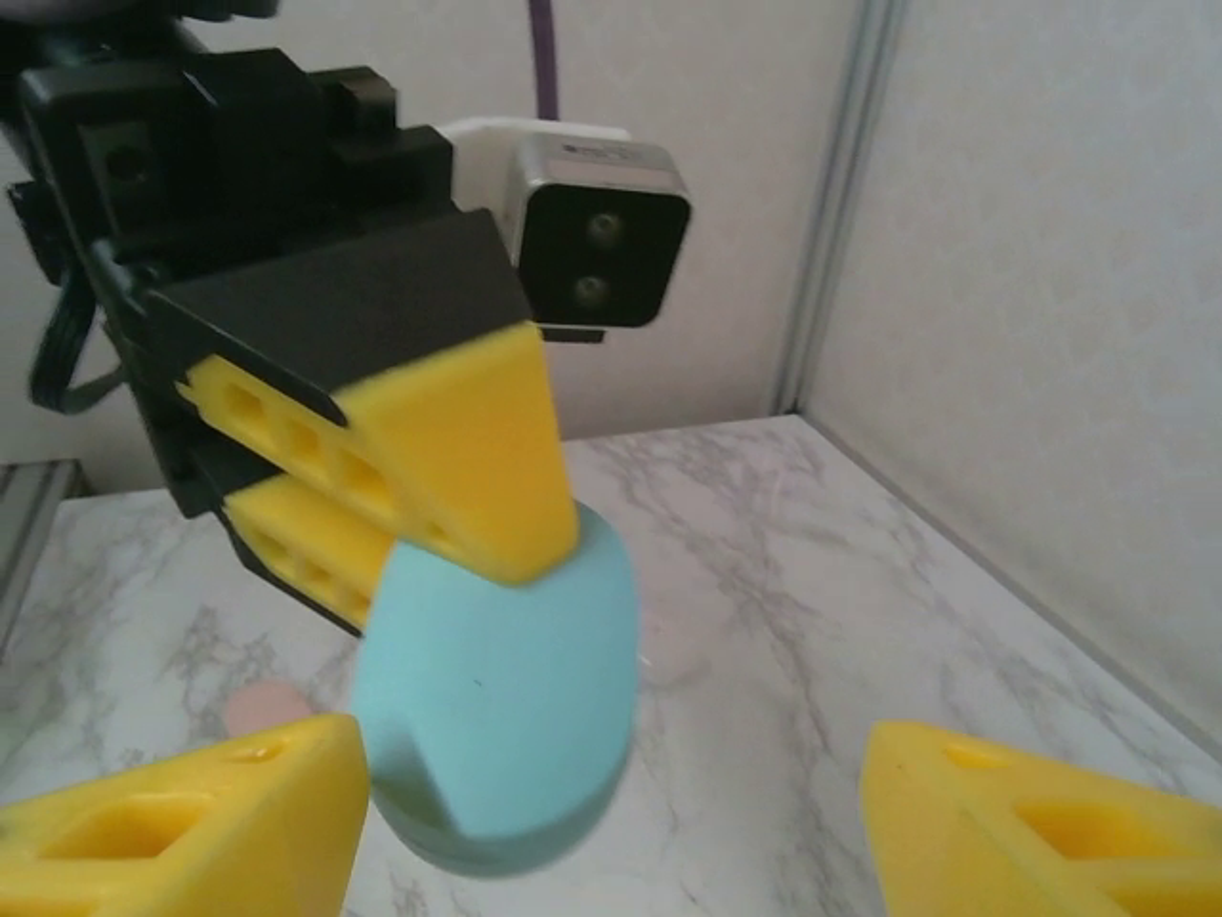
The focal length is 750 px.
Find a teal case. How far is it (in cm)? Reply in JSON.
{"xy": [493, 692], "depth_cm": 10.3}
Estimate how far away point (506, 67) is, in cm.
61.2
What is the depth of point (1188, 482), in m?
0.501
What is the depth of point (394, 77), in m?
0.583
